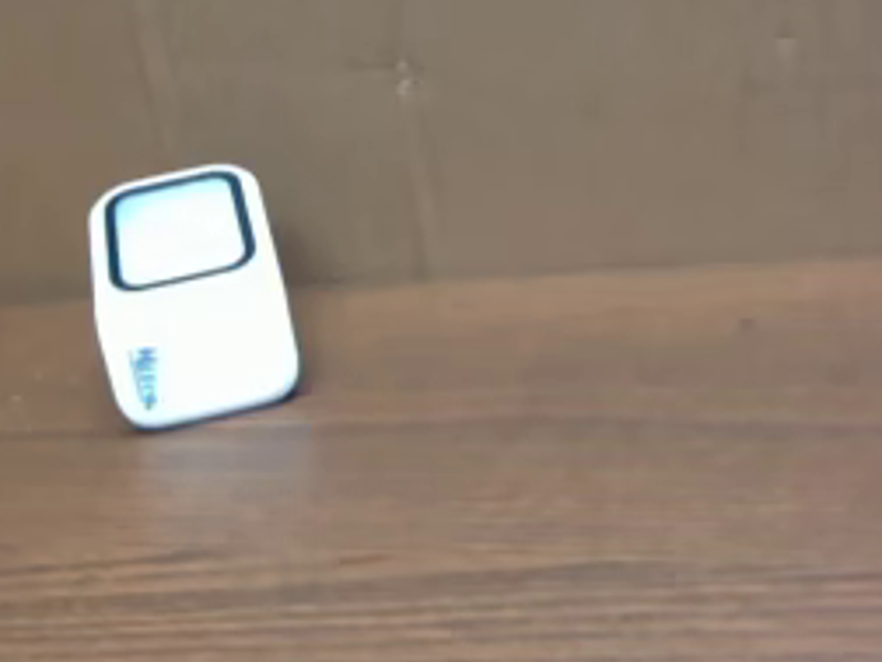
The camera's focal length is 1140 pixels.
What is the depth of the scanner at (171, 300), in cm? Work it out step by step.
True size ~ 9.0 cm
Endpoints: (96, 320), (283, 273)
Size in the image = sqrt((283 - 96)**2 + (320 - 273)**2) = 193 px
Depth = focal length * true size / size in the image = 1140 * 9.0 / 193 = 53.2 cm
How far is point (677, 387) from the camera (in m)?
0.50
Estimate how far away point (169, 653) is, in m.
0.40
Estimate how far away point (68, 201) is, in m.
0.71
